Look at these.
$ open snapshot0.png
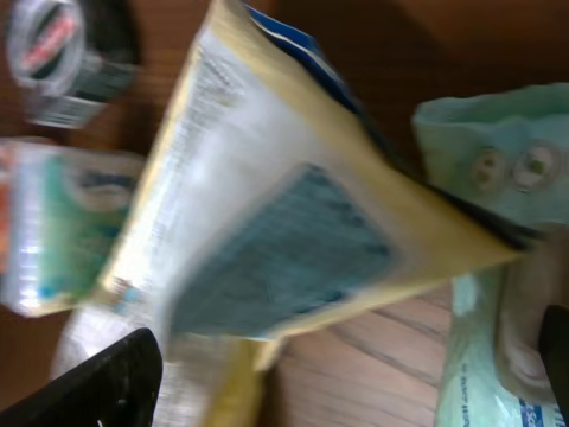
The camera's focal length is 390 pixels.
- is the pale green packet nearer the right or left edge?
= left
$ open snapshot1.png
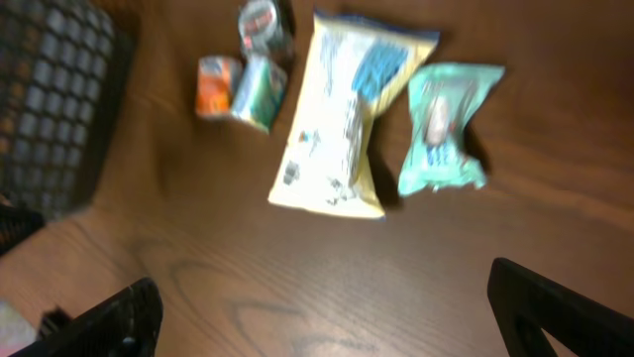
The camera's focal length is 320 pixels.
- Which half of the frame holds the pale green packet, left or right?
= right
